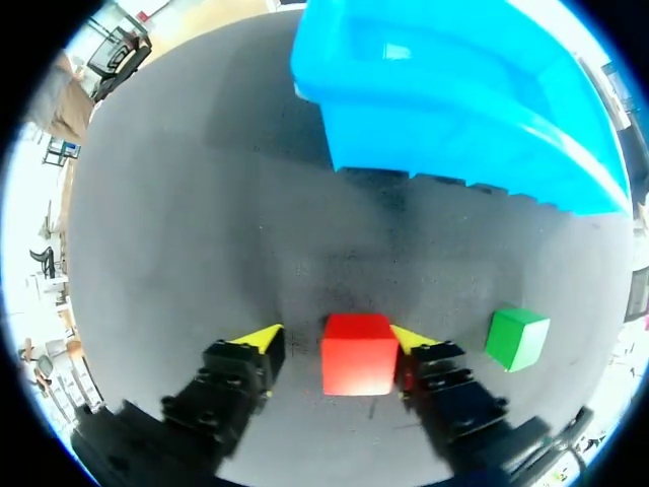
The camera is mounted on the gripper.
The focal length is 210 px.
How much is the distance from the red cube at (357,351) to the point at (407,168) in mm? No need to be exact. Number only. 81
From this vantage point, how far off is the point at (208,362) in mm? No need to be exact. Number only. 65
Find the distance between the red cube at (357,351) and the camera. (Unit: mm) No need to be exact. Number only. 72
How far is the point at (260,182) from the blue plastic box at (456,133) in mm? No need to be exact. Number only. 91
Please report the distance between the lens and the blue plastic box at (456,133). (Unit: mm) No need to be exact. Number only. 48
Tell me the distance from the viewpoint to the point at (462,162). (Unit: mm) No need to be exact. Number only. 71
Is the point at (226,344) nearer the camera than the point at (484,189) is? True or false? True.
